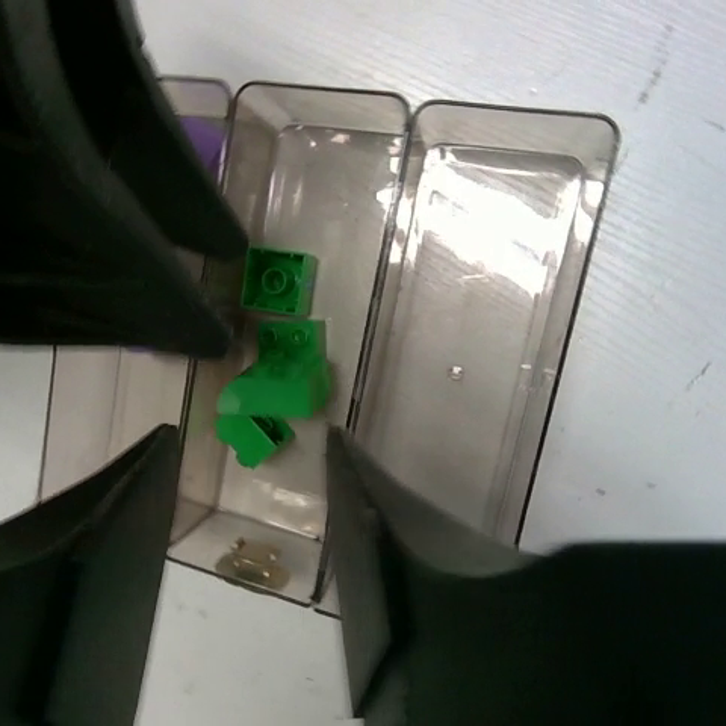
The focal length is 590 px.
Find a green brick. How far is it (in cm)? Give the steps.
Location: (279, 279)
Opposite edges: (244, 277), (311, 286)
Apparent size = √((311 - 244)² + (286 - 277)²) = 68 px
True size ≈ 3.6 cm
Distance from the camera = focal length × true size / apparent size = 590 × 3.6 / 68 = 31.2 cm
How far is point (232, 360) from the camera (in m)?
0.331
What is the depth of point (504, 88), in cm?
27.9
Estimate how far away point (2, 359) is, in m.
0.389
